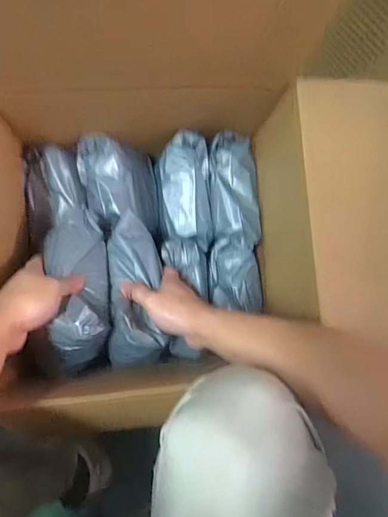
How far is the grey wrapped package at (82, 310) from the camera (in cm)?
48.6
